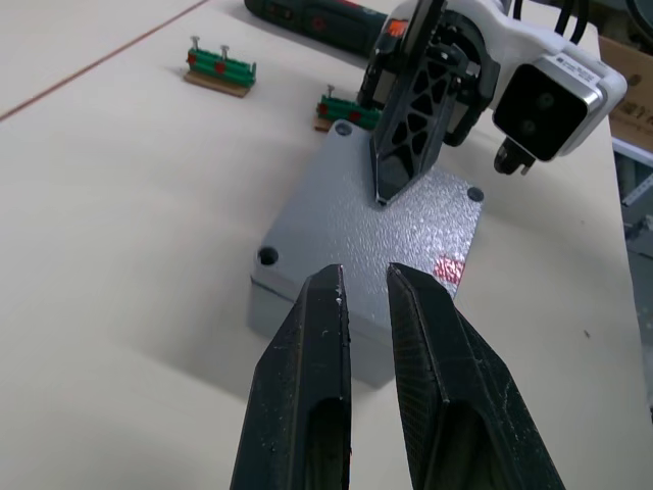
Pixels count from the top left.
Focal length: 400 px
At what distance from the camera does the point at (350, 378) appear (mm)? About 61 millimetres
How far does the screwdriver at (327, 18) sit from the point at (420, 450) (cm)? About 34.1 centimetres
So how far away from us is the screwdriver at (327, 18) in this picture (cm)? About 32.8 centimetres
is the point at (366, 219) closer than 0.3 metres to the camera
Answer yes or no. Yes
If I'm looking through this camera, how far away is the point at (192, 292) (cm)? About 18.5 centimetres
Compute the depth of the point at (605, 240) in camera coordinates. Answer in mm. About 282 millimetres
